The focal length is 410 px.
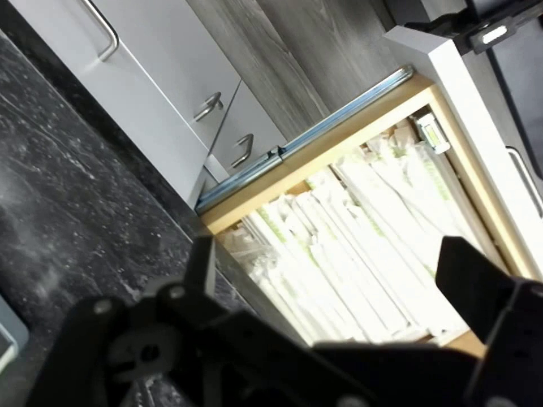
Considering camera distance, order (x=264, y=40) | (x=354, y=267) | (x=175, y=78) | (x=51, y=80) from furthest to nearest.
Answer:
1. (x=264, y=40)
2. (x=175, y=78)
3. (x=354, y=267)
4. (x=51, y=80)

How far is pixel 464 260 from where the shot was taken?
14.5 cm

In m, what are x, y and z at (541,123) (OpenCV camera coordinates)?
(0.262, -0.078, 0.423)

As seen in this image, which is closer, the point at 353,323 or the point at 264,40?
the point at 353,323

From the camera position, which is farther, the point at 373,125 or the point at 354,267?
the point at 354,267

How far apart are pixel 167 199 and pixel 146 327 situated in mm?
242

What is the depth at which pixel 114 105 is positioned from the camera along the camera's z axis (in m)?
0.384

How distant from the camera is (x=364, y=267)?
50.4cm

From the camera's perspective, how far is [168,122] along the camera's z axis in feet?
1.558

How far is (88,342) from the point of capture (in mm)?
91

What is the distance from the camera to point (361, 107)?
16.47 inches

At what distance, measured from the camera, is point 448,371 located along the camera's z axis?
0.296ft

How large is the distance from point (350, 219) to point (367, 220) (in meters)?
0.019

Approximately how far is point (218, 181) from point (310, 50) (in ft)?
2.316

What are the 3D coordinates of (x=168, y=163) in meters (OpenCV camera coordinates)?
(-0.105, -0.041, 0.419)

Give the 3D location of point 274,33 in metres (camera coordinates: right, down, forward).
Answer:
(0.005, -0.440, 1.075)

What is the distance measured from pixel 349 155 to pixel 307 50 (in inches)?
29.44

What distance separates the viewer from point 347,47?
109.2 cm

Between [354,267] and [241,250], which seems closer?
[241,250]

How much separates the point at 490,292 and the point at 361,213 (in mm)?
346

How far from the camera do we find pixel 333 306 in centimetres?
51.5

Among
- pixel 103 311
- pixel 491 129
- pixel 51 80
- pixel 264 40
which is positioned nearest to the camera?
pixel 103 311

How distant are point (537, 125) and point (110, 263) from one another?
0.426 metres
